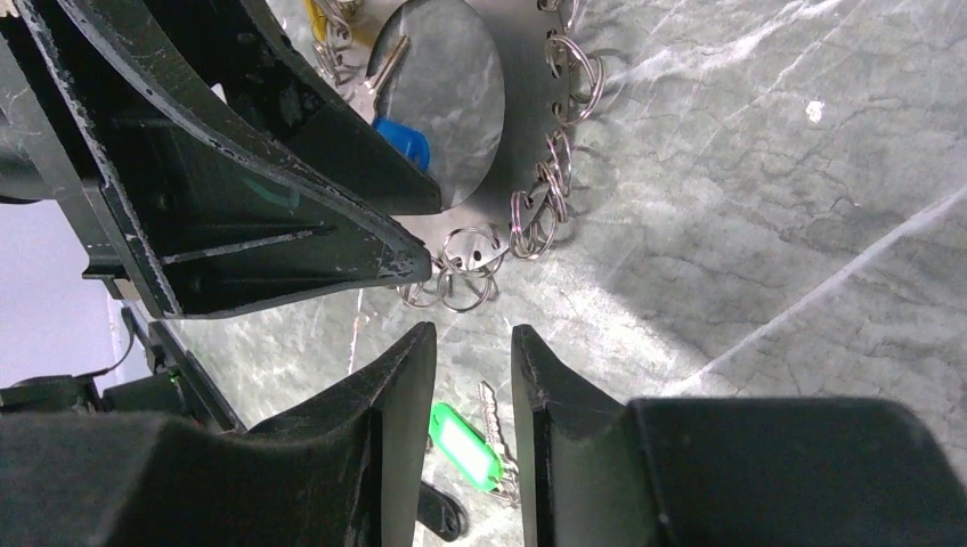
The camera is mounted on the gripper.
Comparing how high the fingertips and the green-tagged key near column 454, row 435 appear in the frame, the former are higher.
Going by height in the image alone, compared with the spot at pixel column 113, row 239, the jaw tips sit lower.
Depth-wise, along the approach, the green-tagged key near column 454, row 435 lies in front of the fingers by 0.8 centimetres.
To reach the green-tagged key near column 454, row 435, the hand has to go left.
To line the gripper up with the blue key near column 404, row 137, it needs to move 3.2 centimetres to the left.
